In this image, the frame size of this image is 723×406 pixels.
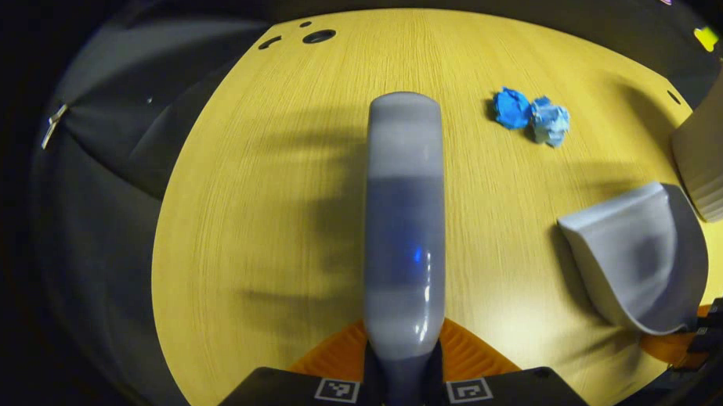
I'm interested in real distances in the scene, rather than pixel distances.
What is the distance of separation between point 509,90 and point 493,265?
190 mm

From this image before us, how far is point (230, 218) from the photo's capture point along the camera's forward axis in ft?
0.69

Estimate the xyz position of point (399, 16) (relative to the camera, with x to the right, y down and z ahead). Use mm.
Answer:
(46, -364, 313)

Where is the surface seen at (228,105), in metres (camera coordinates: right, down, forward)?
(-0.182, -0.142, 0.275)

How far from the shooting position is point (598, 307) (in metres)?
0.11

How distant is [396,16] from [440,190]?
42.5 cm

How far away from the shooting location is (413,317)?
0.08m

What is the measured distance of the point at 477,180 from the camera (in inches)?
7.31

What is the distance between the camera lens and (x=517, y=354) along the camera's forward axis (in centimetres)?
12.8

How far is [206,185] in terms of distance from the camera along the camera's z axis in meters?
0.23

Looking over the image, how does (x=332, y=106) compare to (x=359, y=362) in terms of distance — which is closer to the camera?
(x=359, y=362)

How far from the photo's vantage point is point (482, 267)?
6.32 inches

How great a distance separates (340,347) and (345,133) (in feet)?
0.64

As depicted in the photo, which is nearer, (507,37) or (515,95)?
(515,95)

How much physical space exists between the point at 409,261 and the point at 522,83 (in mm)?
284

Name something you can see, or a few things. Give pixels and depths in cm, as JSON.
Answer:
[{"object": "worktop", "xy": [279, 232], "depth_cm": 19.6}]

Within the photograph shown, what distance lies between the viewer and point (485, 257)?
0.534 feet

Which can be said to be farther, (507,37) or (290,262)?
(507,37)
